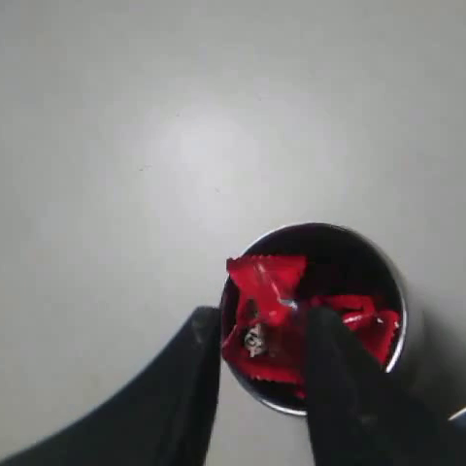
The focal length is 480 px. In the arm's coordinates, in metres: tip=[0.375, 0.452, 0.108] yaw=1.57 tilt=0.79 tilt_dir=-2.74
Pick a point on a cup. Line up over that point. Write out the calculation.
Cup: at (390, 282)
Going straight down, the gripper lands at: (290, 348)
Gap right in the image ≈ 0.026 m
Gap up in the image ≈ 0.024 m
Image right, in the arm's axes = (cos(yaw), sin(yaw)) = (cos(1.57), sin(1.57)) = (0.001, 1.000)
Image up, in the arm's axes = (-sin(yaw), cos(yaw)) = (-1.000, 0.001)
Move = gap right × image right + gap up × image up = 0.026 × (0.001, 1.000) + 0.024 × (-1.000, 0.001) = (-0.024, 0.026) m
Goal = tip + move = (0.375, 0.452) + (-0.024, 0.026) = (0.351, 0.478) m
Length of the move = √((-0.024)² + 0.026²) = 0.035 m
Lined up already (within 0.02 m)? 0.035 ≥ 0.02, so no
